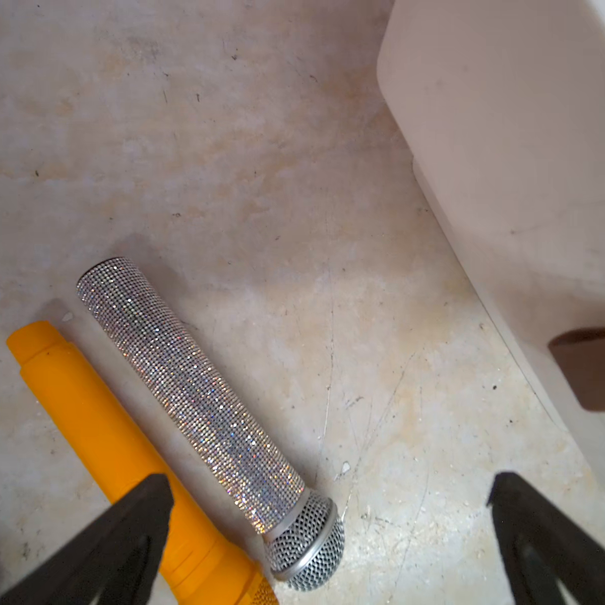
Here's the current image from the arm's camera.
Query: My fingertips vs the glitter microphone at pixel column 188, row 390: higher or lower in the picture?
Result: Lower.
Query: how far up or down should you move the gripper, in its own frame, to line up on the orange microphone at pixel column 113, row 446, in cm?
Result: Down 7.7 cm.
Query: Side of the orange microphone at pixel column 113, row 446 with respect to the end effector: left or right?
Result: Left.
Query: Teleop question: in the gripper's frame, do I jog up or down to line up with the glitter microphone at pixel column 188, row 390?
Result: Down.
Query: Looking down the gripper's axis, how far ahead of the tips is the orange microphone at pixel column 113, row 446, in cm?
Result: 8.1 cm.
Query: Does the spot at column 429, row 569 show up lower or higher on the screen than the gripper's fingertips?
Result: Lower.
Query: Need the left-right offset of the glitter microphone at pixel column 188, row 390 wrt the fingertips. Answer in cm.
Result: Left 8.7 cm.
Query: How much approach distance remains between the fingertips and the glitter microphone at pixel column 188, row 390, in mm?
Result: 101 mm.
